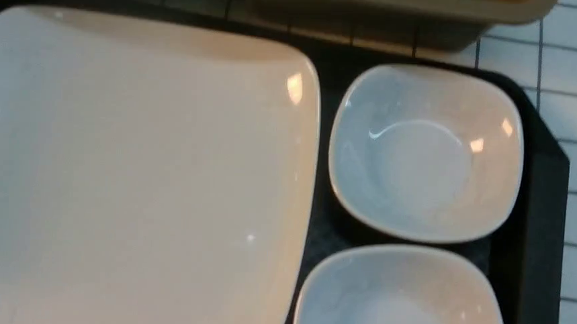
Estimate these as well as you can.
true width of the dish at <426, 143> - 12.6 cm.
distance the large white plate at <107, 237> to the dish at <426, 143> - 22.6 cm.
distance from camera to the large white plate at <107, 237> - 39.6 cm.
